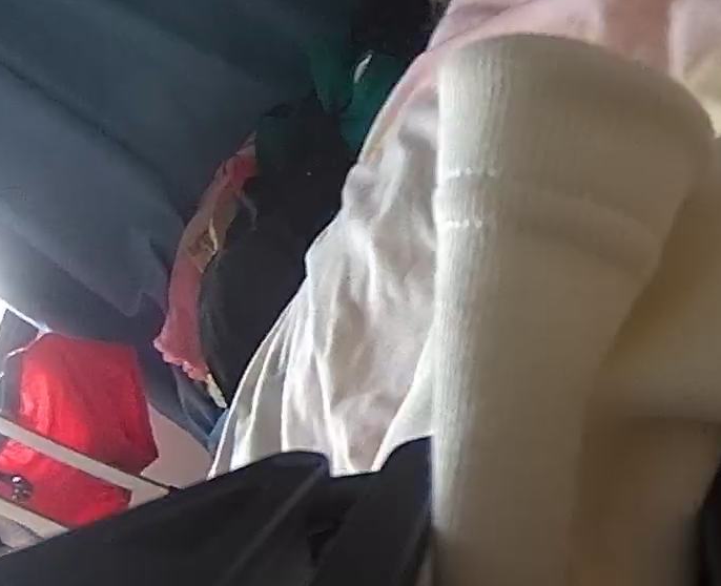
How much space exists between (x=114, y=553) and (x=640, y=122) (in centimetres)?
7.0

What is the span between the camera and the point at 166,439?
4.690 feet

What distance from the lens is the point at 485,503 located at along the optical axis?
0.252 feet

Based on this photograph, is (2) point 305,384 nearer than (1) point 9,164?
Yes

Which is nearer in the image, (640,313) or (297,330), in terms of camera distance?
(640,313)

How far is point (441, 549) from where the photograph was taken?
0.252ft

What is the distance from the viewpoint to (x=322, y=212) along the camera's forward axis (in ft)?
3.45

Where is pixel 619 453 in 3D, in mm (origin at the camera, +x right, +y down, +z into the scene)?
(27, 18, 80)

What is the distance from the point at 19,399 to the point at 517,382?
1.33 m

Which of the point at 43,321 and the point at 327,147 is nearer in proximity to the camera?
the point at 327,147

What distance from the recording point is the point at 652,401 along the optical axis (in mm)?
78

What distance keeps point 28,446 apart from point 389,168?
3.358 ft

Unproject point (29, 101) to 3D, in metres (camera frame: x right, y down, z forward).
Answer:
(-0.646, -0.335, 1.371)

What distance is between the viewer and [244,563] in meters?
0.07

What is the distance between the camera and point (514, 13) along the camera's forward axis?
433 millimetres

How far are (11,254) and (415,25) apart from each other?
88.8 cm

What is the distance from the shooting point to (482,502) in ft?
0.25

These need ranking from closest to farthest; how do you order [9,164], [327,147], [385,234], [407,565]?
[407,565] → [385,234] → [327,147] → [9,164]

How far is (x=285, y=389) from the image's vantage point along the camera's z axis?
52.4cm

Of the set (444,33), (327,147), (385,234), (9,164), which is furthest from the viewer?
(9,164)

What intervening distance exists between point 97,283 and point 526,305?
1476 millimetres

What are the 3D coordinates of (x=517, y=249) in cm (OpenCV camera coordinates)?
(1.6, -0.4, 7.9)

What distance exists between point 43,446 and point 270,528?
1.29m
